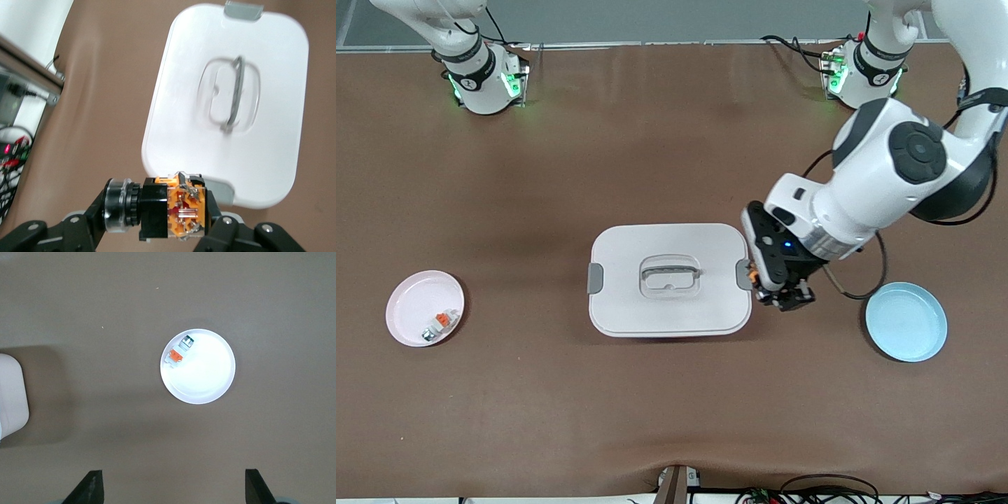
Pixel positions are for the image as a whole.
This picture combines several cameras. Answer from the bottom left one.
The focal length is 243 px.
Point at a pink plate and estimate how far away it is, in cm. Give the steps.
Position in the image: (207, 391)
Endpoints: (160, 366), (235, 366)
Span in pixels = 235 - 160 = 75 px
Physical span ~ 18.7 cm
Depth = focal length * physical span / span in pixels = 243 * 18.7 / 75 = 60.6 cm
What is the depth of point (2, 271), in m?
0.591
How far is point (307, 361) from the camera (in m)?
0.605
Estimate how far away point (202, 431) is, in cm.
63.0
